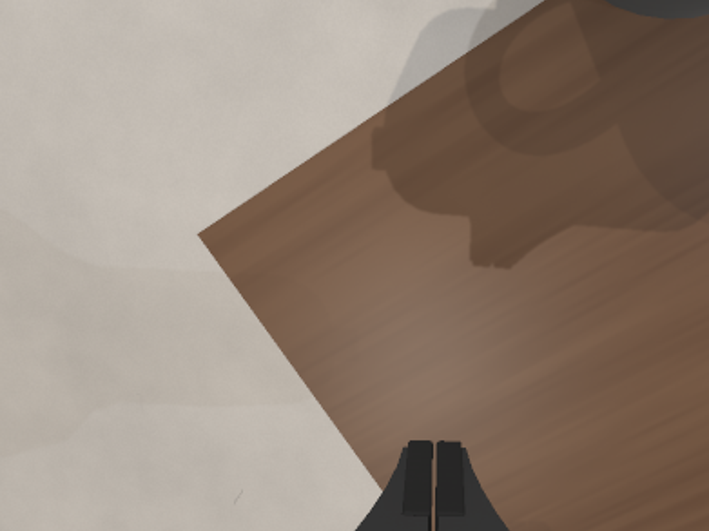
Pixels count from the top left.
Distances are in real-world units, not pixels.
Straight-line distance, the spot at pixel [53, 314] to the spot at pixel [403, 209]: 0.138 metres.
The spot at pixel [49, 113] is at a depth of 0.258 metres.
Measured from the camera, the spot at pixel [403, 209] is 0.240 metres away.
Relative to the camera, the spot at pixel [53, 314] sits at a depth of 0.279 metres.
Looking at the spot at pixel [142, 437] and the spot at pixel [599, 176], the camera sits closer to the spot at pixel [599, 176].
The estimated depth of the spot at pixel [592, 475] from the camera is 0.251 metres.
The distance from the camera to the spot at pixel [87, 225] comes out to 0.267 metres.
